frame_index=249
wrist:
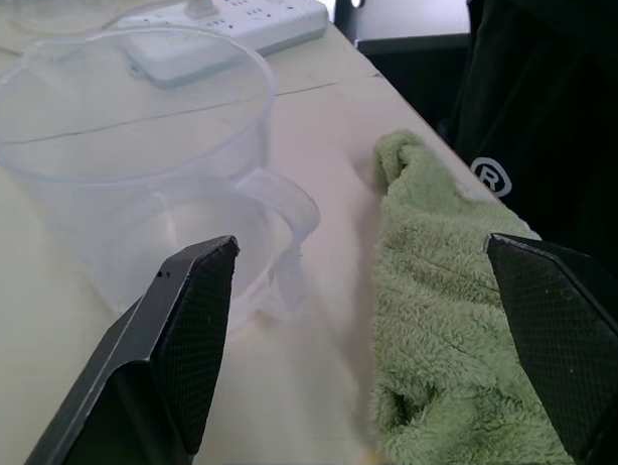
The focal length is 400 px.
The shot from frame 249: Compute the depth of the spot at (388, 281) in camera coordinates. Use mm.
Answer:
approx. 170 mm
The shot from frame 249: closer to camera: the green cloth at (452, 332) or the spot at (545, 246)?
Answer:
the spot at (545, 246)
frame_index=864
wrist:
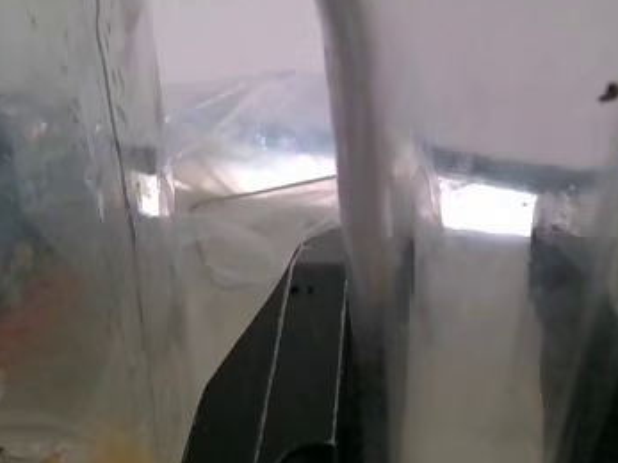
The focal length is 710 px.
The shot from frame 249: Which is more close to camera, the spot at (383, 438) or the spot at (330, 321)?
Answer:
the spot at (383, 438)
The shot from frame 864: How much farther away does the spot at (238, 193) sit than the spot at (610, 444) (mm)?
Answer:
approx. 399 mm
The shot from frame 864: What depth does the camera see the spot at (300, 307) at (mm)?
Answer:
approx. 71 mm
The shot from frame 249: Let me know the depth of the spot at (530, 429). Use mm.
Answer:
approx. 140 mm
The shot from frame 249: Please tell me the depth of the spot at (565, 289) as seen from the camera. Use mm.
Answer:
approx. 69 mm
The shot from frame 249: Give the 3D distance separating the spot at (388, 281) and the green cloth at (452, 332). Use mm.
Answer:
approx. 33 mm
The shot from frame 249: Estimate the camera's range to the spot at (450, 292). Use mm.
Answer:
approx. 163 mm
